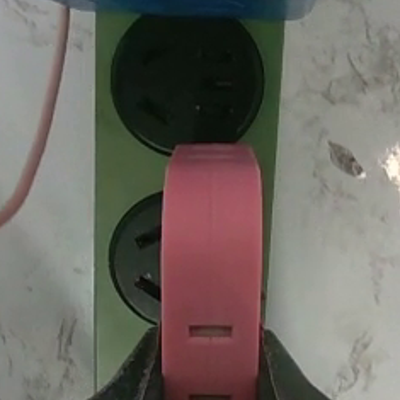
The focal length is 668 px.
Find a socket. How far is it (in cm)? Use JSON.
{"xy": [191, 72], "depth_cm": 15.8}
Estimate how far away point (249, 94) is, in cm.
15.9
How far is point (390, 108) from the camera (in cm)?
18.6
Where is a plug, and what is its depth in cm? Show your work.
Location: (209, 252)
Edge pixels: (160, 318), (261, 318)
Size in the image = 261 − 160 = 101 px
Real size ≈ 1.8 cm
Distance = focal length × real size / size in the image = 668 × 1.8 / 101 = 11.9 cm
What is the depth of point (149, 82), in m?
0.159
